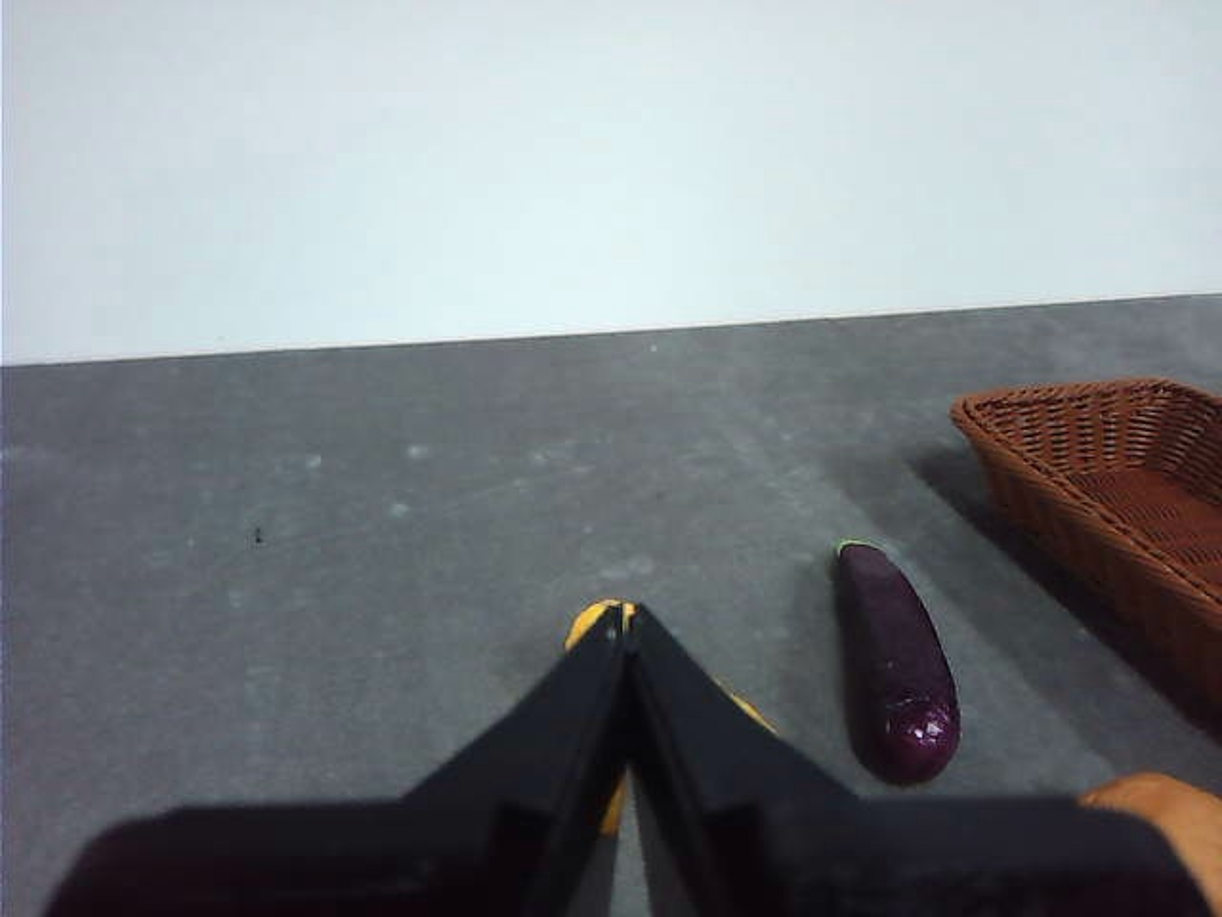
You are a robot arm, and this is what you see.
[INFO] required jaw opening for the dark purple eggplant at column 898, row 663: 40 mm
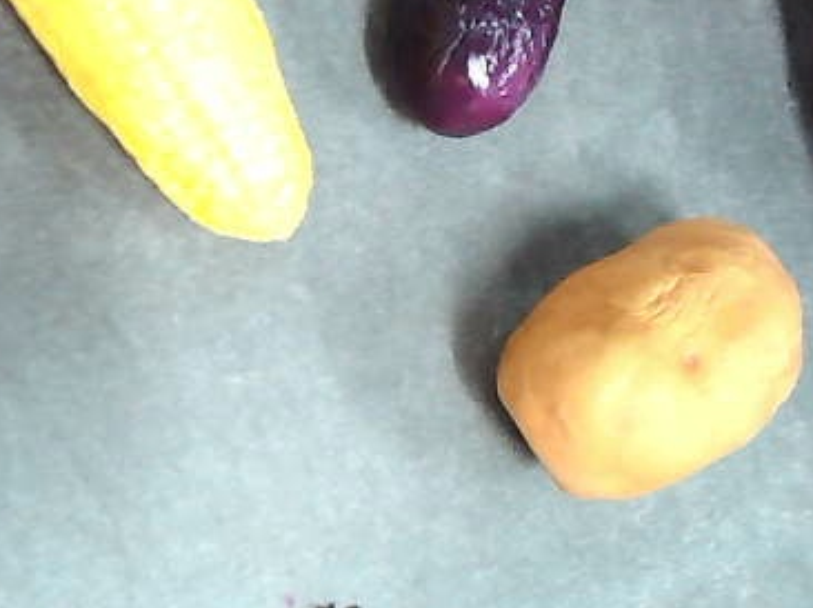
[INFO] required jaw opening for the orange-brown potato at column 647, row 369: 57 mm
